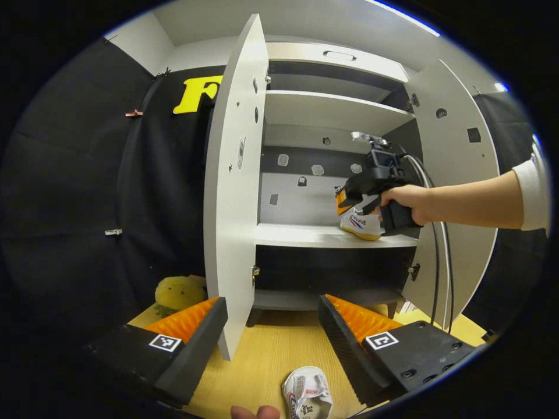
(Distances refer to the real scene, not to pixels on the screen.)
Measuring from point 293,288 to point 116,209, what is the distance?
896 millimetres

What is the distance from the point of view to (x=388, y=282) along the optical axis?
50.6 centimetres

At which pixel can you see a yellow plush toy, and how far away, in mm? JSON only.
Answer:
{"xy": [178, 291], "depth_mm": 451}

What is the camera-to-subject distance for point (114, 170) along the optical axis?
0.62 meters

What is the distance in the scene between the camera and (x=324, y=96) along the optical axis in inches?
16.68

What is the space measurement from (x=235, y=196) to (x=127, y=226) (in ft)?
2.71

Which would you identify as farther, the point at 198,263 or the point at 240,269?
the point at 198,263

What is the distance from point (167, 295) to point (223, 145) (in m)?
0.52

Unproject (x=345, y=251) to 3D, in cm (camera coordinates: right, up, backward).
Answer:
(26.0, -18.5, -68.6)

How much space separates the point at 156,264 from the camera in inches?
29.86

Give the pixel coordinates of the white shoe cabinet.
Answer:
(329, 235)

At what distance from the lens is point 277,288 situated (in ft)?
1.63

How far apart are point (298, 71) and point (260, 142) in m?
0.38

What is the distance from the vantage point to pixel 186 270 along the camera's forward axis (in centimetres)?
80.0

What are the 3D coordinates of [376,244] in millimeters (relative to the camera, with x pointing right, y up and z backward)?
(240, -98, -409)

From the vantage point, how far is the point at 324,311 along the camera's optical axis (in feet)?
0.41

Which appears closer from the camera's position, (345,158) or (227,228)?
(227,228)

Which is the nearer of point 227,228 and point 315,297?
point 227,228

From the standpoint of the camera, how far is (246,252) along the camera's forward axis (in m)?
0.32
